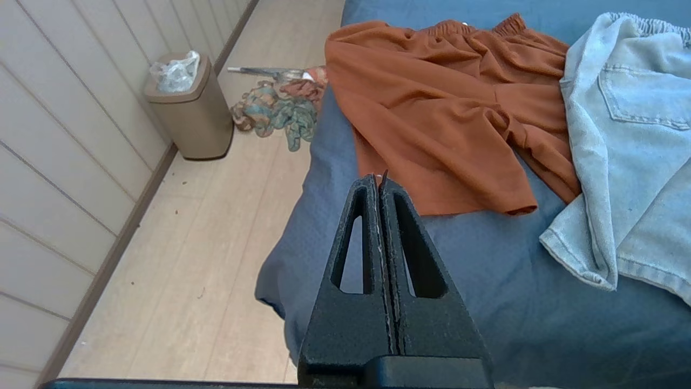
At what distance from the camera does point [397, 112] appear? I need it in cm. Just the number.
53.2
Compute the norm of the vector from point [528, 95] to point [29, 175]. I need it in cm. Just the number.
108.7
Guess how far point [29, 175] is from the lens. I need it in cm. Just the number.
83.3
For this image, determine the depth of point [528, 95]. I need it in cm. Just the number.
53.9
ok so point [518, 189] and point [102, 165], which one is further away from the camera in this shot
point [102, 165]
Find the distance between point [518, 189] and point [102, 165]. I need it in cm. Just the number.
115.4
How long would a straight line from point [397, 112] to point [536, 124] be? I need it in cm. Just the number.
20.6
